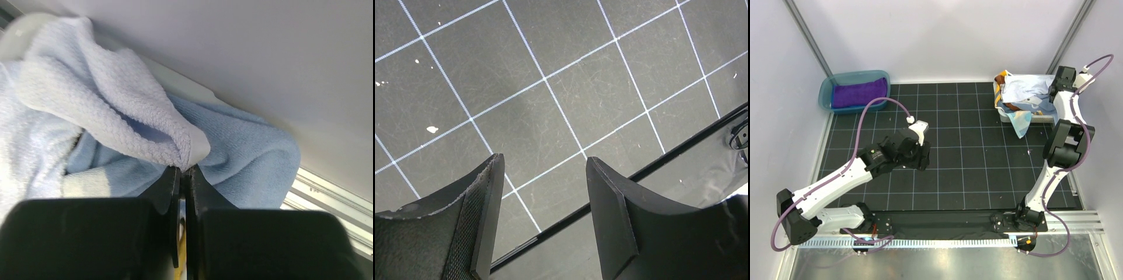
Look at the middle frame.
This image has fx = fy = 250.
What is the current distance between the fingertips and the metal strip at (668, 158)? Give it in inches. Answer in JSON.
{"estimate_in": 11}
